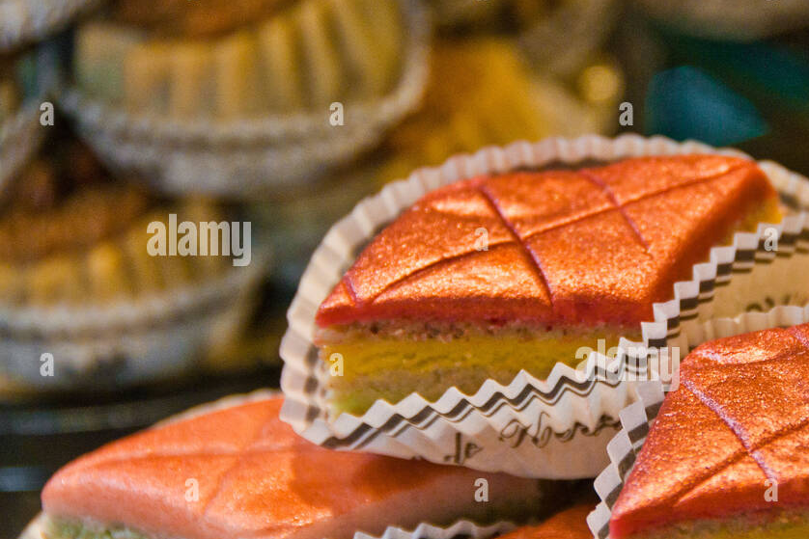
**Question:** Please estimate how far the point at x=271, y=448 lies from the layered pastry cake @ x=250, y=495.
**Answer:** 1 cm

**Question:** Please estimate how far the pleated paper liner @ x=561, y=395 lies from the point at x=230, y=459.
**Answer:** 4 cm

**Question:** Please estimate how far the point at x=805, y=420 lies from the point at x=629, y=241.
**Answer:** 4 cm

**Question:** How far does the camera sit from the point at x=271, y=448?
**Answer:** 23 cm

**Question:** So how far away from us is the layered pastry cake @ x=250, y=495 in this picture?
**Answer:** 22 cm

**Question:** Could you estimate how far the pleated paper liner @ x=561, y=395 is from the camera?
**Answer:** 21 cm

